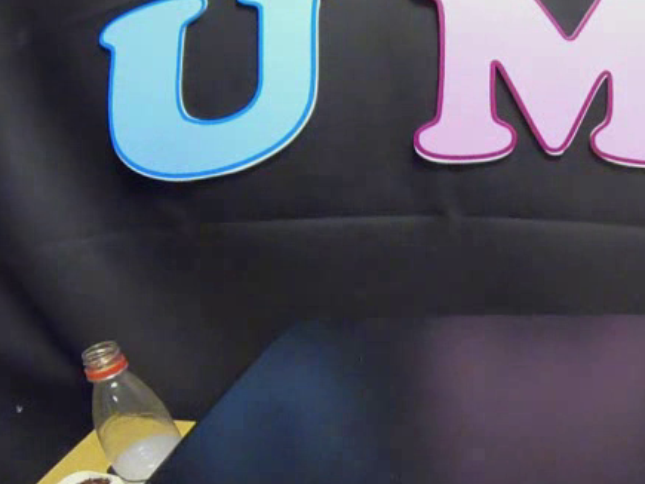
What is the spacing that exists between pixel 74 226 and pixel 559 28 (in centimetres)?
65.9

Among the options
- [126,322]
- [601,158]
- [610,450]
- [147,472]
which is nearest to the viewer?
[610,450]

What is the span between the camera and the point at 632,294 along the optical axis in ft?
1.620

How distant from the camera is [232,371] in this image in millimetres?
599

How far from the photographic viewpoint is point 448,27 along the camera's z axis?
1.653 feet

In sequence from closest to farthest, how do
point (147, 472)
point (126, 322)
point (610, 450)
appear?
point (610, 450) < point (147, 472) < point (126, 322)

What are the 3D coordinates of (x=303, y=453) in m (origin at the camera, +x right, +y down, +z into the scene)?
(-0.012, 0.095, 0.180)

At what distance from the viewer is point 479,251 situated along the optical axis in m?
0.524

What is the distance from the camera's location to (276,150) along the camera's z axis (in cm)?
55.3

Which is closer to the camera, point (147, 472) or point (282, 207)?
point (147, 472)

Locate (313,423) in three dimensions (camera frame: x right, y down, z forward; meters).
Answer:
(-0.007, 0.090, 0.201)

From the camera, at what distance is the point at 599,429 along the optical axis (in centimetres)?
15.9

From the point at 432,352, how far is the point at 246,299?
35.7 cm

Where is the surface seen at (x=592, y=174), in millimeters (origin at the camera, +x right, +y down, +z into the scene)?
(296, -102, 492)

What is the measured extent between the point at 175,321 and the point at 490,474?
1.708 feet

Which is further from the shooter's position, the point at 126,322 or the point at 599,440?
the point at 126,322

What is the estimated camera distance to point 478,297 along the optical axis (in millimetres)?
530

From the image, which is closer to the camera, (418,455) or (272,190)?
(418,455)

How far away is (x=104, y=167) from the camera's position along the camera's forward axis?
0.596 meters

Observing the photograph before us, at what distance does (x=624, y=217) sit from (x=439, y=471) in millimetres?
474

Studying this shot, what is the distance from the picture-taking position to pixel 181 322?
60.2cm

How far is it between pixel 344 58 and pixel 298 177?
16.6 centimetres

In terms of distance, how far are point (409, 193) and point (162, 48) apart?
39.8cm
